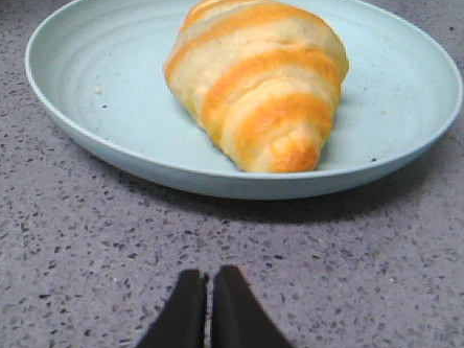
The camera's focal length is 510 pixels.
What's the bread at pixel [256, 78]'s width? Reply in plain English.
The bread at pixel [256, 78] is approximately 7.7 centimeters in width.
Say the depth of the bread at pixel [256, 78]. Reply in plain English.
The bread at pixel [256, 78] has a depth from the camera of 20.2 centimeters.
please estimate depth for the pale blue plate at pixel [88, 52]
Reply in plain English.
The pale blue plate at pixel [88, 52] is at a depth of 27.2 centimeters.
